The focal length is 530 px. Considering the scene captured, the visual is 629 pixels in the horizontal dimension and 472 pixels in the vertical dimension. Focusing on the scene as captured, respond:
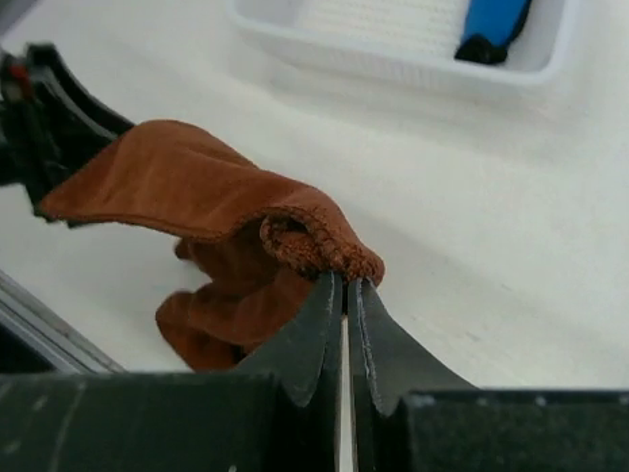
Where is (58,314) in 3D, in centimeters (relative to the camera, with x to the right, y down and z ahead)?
(-26.6, 8.2, 57.2)

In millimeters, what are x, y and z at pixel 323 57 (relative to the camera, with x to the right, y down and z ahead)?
(11, -196, 578)

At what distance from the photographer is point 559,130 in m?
0.56

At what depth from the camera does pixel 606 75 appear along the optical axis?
567 mm

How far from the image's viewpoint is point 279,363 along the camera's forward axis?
8.5 centimetres

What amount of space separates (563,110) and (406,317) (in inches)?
11.31

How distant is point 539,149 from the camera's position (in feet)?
1.81

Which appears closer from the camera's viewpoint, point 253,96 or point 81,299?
point 81,299

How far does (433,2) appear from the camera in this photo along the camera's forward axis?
2.046 feet

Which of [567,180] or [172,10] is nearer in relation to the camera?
[567,180]

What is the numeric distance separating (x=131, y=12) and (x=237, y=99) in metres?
0.20

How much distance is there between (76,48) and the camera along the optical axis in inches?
26.87

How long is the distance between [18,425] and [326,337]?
0.219ft

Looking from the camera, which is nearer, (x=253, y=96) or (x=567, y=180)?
(x=567, y=180)

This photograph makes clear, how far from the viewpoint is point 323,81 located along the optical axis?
61.5 cm

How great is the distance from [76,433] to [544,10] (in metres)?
0.64

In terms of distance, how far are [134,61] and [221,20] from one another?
11.8 cm

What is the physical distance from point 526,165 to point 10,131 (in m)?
0.46

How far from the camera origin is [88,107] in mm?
373

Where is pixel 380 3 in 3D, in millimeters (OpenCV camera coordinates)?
(81, -283, 635)

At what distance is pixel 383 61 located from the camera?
0.53 metres

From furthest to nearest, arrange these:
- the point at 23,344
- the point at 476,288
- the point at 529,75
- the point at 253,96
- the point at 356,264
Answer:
the point at 253,96
the point at 23,344
the point at 476,288
the point at 529,75
the point at 356,264

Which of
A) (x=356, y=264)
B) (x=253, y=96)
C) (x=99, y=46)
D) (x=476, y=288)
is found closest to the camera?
(x=356, y=264)
